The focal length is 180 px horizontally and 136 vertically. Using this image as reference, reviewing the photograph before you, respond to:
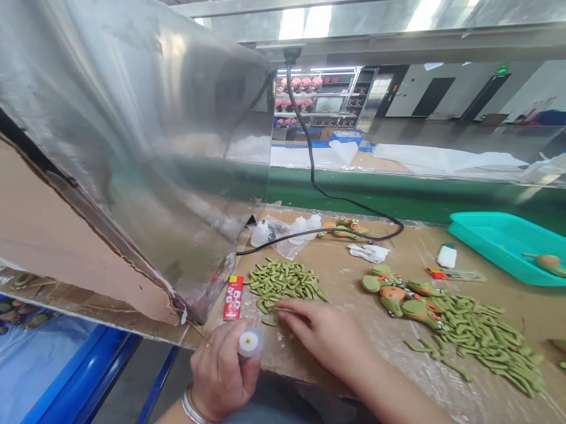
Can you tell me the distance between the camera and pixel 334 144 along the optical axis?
1.029m

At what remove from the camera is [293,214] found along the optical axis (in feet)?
1.757

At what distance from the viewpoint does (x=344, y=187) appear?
0.724m

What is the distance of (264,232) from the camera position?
0.388 metres

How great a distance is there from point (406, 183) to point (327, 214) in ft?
1.553

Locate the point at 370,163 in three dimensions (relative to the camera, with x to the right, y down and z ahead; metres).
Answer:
(0.422, -0.326, 1.007)

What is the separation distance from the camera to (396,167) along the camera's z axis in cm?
98.3

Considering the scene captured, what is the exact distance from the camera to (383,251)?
42.3cm

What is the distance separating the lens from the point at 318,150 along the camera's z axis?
97.5cm

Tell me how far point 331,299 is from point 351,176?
2.253 ft

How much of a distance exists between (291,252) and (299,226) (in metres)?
0.078

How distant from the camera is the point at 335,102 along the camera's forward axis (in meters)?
4.496

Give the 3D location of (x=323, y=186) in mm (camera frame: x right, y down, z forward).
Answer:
(141, -125, 712)

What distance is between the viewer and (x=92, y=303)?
26.3 cm

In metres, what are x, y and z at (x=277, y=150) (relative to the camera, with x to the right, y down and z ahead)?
(-0.033, -0.445, 0.998)

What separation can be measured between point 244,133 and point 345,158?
2.284ft

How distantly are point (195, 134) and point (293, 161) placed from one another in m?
0.650
